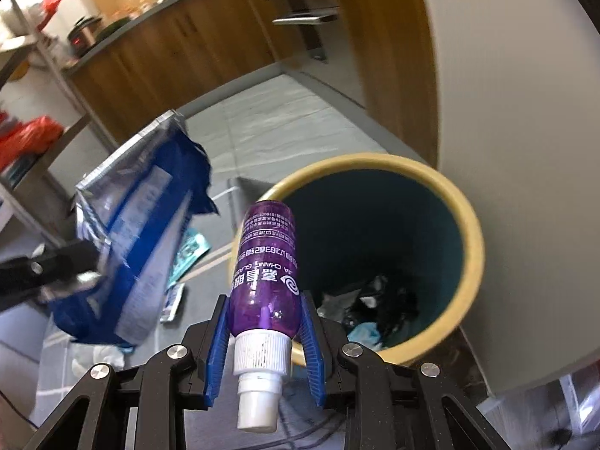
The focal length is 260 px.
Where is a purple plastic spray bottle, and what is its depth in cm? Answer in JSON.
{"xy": [264, 298], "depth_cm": 10.6}
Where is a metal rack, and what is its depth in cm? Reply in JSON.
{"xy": [43, 196], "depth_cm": 81.8}
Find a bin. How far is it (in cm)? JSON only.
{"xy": [366, 211], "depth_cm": 34.9}
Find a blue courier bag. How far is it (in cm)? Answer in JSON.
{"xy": [136, 206], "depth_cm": 15.1}
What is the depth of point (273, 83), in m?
1.410
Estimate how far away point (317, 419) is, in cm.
23.0
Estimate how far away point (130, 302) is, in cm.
14.5
